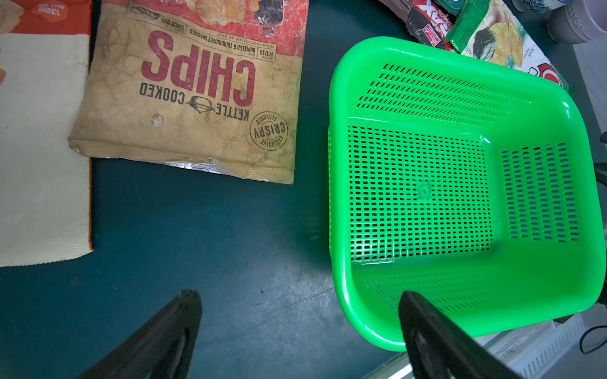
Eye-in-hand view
For the fingertips to be even with the tan CHIPS bag seen at (196, 89), the arm must advance 7.2 inches.
Counting only the direction the gripper points, the empty green basket seen at (421, 190) is ahead of the jaw tips by 7.9 inches.
With the gripper as reference, the empty green basket seen at (421, 190) sits to the right.
The lateral shift required before the jaws line up with the tan CHIPS bag seen at (196, 89) is 4.3 inches to the left.
